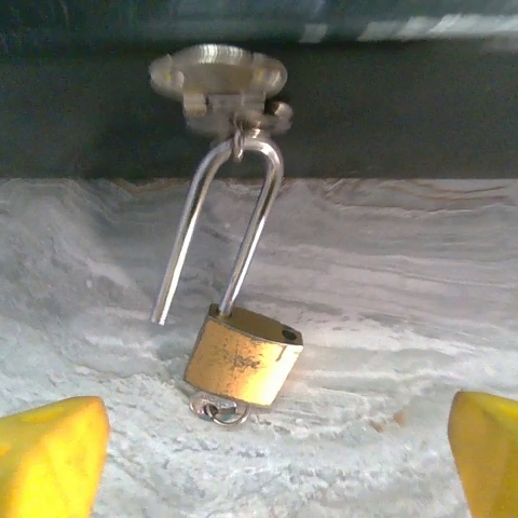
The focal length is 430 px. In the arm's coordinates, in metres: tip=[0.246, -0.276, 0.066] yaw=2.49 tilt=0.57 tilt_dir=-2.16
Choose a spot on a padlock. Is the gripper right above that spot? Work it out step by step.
Padlock: at (241, 357)
Where the gripper would land: (280, 387)
Offset right in the picture ≈ -0.011 m
Offset up in the picture ≈ 0.010 m
Picture right, in the arm's axes = (cos(yaw), sin(yaw)) = (cos(2.49), sin(2.49)) = (-0.795, 0.606)
Picture up, in the arm's axes = (-sin(yaw), cos(yaw)) = (-0.606, -0.795)
Move = offset right * picture right + offset up * picture up = -0.011 * (-0.795, 0.606) + 0.010 * (-0.606, -0.795) = (0.003, -0.015) m
New position = tip + move = (0.246, -0.276) + (0.003, -0.015) = (0.249, -0.291) m
Length of the move = sqrt(0.003^2 + (-0.015)^2) = 0.015 m
Lined up (within 0.02 m)? 0.015 < 0.02, so yes
